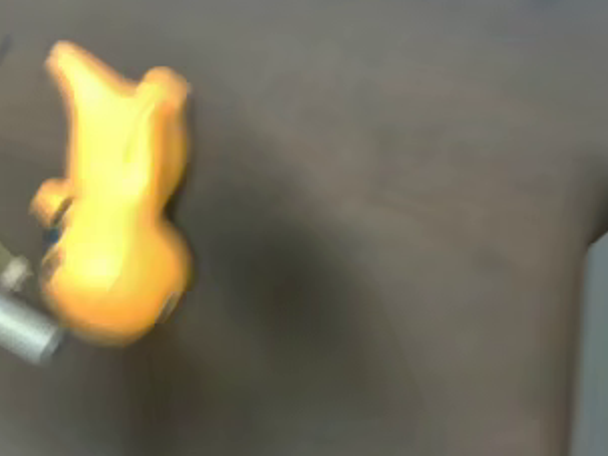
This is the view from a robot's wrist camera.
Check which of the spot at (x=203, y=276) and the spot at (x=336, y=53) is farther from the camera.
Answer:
spot at (x=336, y=53)
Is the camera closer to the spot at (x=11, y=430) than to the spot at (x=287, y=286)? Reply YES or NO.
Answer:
YES.
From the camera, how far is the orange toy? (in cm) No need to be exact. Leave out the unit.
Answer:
30
